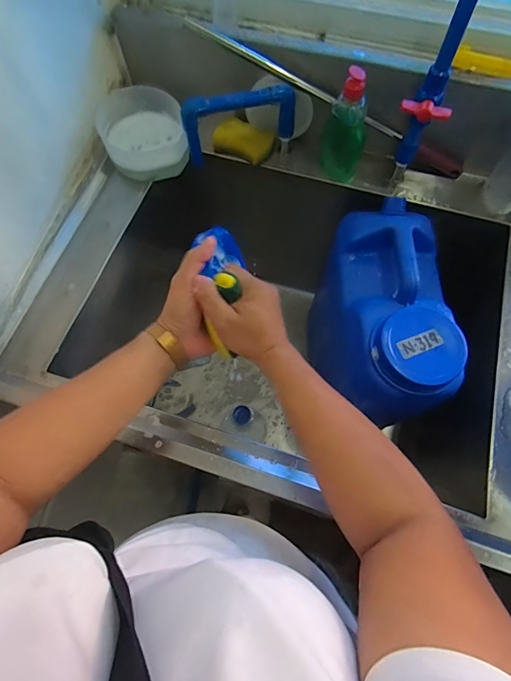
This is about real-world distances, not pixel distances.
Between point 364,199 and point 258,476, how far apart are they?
603 millimetres

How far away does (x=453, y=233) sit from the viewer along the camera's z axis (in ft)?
2.546

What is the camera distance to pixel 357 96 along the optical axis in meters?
0.550

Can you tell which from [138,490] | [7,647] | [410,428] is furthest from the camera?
[138,490]

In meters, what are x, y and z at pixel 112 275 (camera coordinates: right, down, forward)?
(-0.233, -0.106, 0.629)

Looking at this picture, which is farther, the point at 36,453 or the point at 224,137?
the point at 224,137

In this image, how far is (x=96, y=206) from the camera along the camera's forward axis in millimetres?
654

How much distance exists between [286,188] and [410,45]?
0.315m

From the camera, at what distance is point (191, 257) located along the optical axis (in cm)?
40.4

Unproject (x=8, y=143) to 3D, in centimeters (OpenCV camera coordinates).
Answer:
(-30.9, -24.8, 48.1)

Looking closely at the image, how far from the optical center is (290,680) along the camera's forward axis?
0.565 ft

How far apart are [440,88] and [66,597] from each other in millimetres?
669

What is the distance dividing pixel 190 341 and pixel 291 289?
57.7 cm

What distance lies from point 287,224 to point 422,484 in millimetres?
690

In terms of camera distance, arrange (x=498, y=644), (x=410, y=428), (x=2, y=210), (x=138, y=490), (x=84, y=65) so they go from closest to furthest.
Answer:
(x=498, y=644) → (x=2, y=210) → (x=84, y=65) → (x=410, y=428) → (x=138, y=490)

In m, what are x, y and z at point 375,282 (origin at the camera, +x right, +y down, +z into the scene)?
(0.190, -0.092, 0.609)

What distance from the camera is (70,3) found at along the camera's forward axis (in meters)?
0.537

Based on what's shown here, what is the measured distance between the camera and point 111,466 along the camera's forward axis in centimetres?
113.4

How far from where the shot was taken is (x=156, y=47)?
705 mm

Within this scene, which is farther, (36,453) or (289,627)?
(36,453)

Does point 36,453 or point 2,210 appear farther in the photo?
point 2,210

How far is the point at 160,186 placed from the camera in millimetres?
672

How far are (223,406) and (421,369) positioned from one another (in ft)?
1.684
